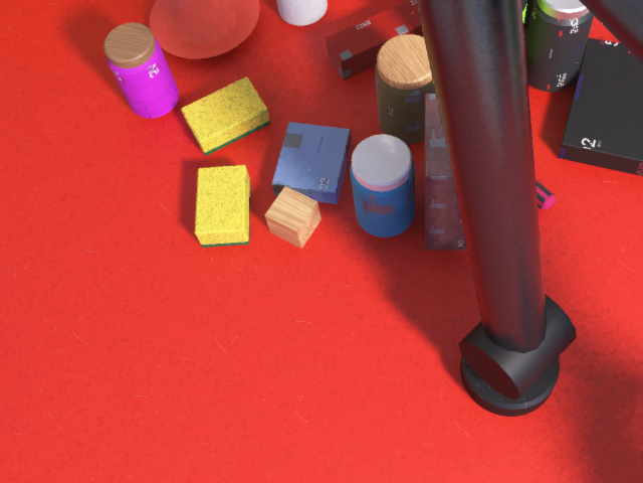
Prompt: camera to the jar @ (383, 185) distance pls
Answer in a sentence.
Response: The camera is 80.8 centimeters from the jar @ (383, 185).

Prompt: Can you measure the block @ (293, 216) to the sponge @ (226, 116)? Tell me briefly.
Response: About 16.9 centimeters.

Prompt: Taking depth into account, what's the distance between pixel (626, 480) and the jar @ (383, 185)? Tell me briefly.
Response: 36.1 centimeters

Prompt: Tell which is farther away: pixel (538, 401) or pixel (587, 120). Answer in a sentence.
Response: Pixel (587, 120) is the farther one.

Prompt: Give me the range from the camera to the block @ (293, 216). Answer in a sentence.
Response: It's about 88.5 centimeters away.

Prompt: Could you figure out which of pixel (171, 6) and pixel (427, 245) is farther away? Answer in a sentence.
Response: Pixel (171, 6) sits farther back.

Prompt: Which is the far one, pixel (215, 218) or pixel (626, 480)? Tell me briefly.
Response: Pixel (215, 218), I'd say.

